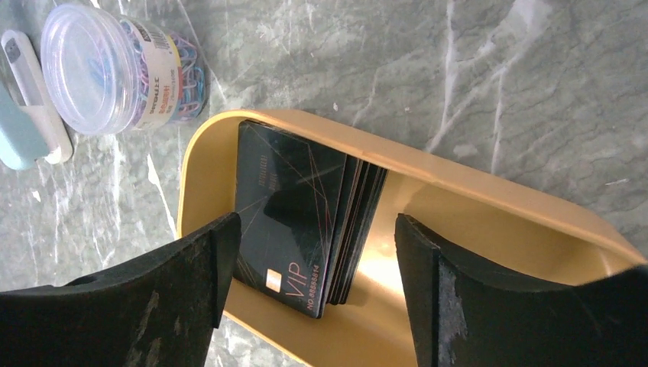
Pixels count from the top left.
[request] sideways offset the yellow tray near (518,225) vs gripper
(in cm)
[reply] right: 8.2 centimeters
